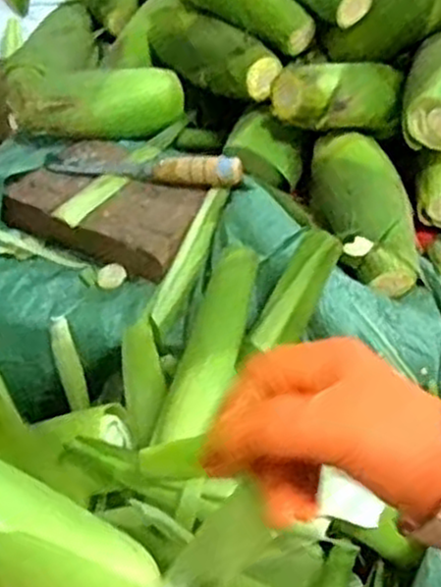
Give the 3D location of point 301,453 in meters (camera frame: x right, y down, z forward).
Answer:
(0.035, 0.069, 0.328)

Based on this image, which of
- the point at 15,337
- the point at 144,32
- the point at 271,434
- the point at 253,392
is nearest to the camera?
the point at 271,434

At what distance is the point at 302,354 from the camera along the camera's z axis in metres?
0.361

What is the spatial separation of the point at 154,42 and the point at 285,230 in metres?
0.315

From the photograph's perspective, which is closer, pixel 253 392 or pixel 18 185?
pixel 253 392

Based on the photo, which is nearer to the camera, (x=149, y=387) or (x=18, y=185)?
(x=149, y=387)

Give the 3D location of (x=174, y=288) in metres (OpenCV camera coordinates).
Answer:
(-0.042, -0.005, 0.718)

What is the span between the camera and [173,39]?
33.25 inches

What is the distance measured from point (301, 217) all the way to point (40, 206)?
0.251 m

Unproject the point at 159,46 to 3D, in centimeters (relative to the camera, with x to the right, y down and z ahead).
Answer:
(-6.8, -27.7, 87.2)

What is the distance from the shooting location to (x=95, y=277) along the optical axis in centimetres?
76.2

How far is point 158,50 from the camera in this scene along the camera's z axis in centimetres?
87.2

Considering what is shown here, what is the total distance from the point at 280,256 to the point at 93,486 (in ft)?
0.831

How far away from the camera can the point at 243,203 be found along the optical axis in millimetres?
733

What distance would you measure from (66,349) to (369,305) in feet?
0.946

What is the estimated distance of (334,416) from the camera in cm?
33.1

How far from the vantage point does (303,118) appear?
0.748 metres

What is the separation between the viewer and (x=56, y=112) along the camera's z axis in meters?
0.758

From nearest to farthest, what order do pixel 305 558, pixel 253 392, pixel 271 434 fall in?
1. pixel 271 434
2. pixel 253 392
3. pixel 305 558

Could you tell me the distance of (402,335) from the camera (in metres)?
0.661

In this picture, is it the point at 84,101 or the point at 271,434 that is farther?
the point at 84,101

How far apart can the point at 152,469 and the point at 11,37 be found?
63.8cm

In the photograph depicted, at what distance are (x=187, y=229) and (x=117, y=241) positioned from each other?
2.62 inches
